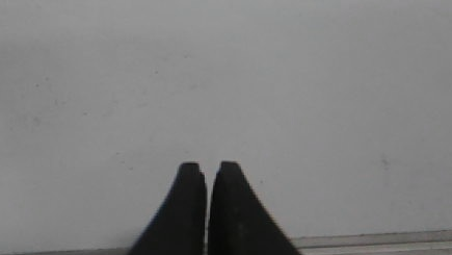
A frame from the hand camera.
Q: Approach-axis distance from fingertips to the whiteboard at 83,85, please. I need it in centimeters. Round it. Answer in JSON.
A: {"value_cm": 6}
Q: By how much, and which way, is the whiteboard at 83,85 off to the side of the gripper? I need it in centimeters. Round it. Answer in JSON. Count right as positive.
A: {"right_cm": -4}
